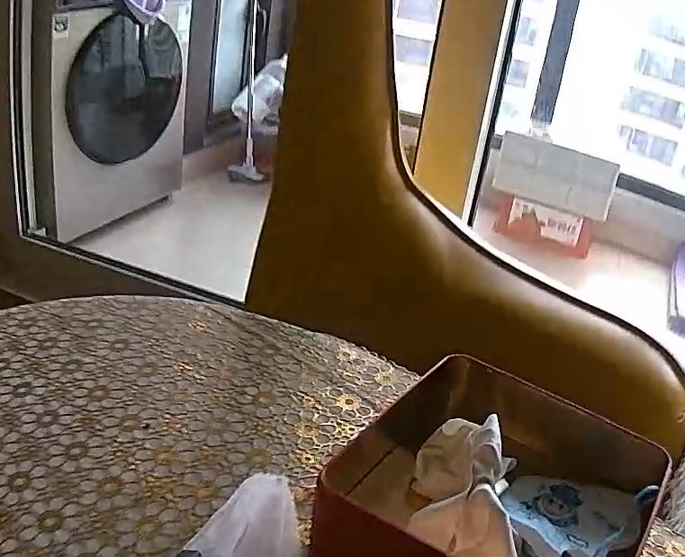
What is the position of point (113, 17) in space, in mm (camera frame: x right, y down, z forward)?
(-622, -733, 1678)

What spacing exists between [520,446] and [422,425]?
0.076 meters

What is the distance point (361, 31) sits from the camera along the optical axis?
2.542ft

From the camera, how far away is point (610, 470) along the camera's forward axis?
1.406 feet

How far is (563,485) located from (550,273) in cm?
171.9

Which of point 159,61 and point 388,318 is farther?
point 159,61

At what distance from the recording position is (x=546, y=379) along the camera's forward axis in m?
0.757

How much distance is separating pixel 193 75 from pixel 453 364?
199.8 cm

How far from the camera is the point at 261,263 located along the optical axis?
91.9 cm

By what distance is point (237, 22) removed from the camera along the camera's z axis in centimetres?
237.6

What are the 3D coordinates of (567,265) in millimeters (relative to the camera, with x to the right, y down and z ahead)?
(734, -59, 2131)

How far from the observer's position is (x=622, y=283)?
2070 mm

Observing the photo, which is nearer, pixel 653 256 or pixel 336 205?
pixel 336 205

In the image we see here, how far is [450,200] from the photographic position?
1037 millimetres

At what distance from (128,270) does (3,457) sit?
41.13 inches

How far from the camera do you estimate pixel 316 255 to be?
86.9 cm

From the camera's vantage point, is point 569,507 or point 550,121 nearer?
point 569,507

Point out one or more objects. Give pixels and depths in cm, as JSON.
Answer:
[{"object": "translucent white bag", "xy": [255, 553], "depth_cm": 34.9}, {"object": "crumpled white cloth", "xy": [466, 495], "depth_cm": 37.0}]
